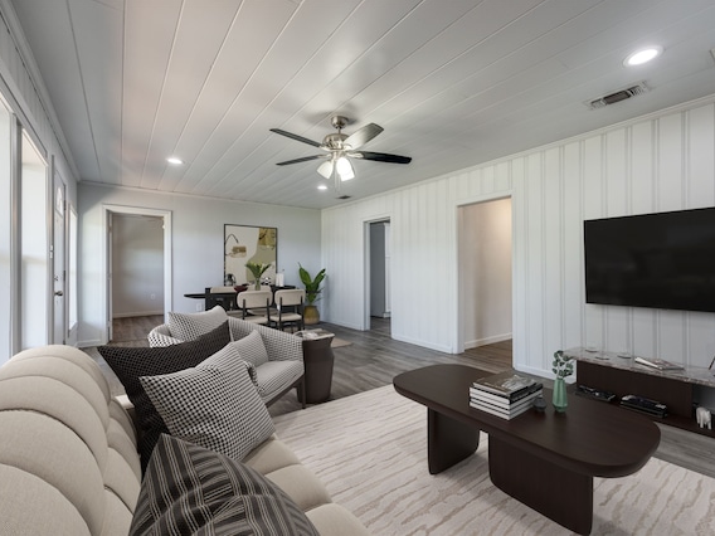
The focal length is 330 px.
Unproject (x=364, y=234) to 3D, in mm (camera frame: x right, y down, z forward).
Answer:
(138, -625, 6185)

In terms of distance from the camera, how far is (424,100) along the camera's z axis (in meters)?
2.50

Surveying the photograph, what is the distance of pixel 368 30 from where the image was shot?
1775 millimetres

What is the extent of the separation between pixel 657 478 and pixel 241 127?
3.85 m

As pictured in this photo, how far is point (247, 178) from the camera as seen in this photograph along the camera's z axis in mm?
4716

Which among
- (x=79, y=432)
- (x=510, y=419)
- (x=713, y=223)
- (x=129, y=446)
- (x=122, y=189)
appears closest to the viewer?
(x=79, y=432)

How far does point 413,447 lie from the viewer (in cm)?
218

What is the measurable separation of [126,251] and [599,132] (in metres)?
9.48

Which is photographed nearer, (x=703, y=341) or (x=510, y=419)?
(x=510, y=419)

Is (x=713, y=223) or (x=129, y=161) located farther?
(x=129, y=161)

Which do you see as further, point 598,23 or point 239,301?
point 239,301

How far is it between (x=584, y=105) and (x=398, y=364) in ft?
10.3

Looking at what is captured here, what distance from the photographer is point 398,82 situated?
2.26 meters

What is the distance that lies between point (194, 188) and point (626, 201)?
5622 millimetres

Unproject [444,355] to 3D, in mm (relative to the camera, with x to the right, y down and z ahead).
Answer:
(1179, 1173, 4405)

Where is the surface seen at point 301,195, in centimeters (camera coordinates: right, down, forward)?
(-98, -128, 586)

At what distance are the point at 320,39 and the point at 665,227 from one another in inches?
117

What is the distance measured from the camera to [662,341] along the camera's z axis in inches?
107

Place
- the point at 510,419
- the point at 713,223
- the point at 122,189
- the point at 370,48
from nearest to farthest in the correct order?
the point at 510,419
the point at 370,48
the point at 713,223
the point at 122,189

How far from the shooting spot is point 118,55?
203cm

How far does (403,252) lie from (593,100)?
10.4 feet

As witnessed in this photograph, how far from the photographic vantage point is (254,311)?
561 cm

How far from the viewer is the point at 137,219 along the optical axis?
791 cm
